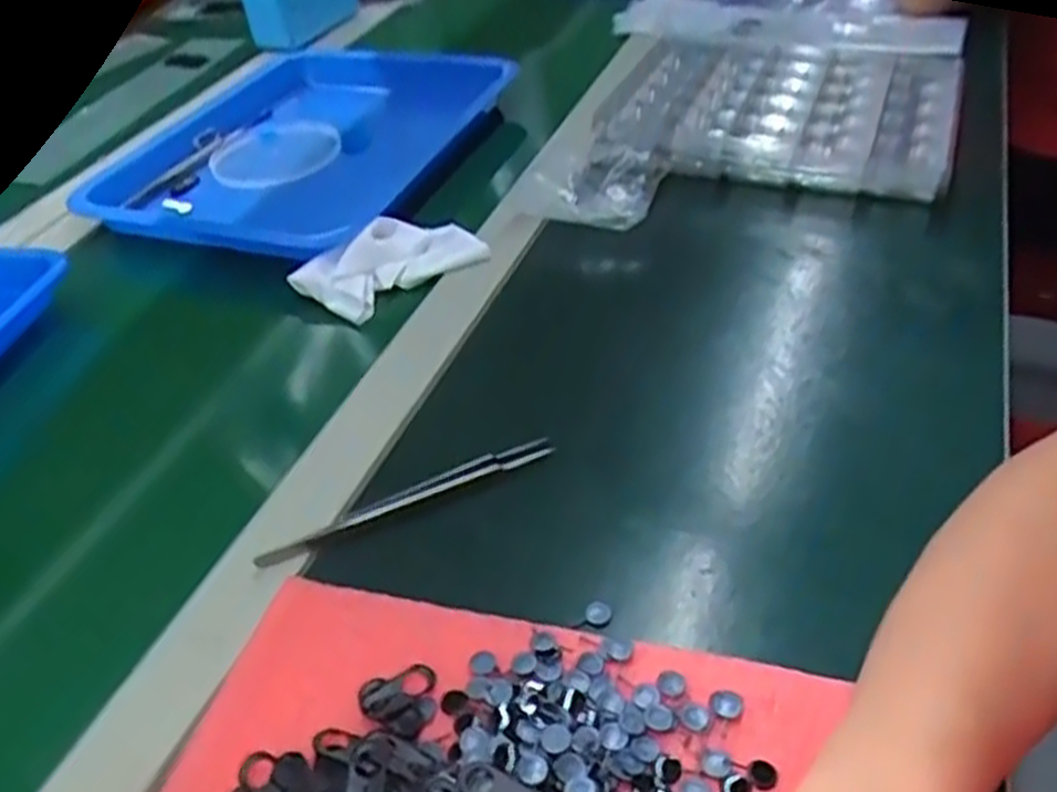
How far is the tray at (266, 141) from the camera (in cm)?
77.0
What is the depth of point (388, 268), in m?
0.591
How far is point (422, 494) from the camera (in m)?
0.432
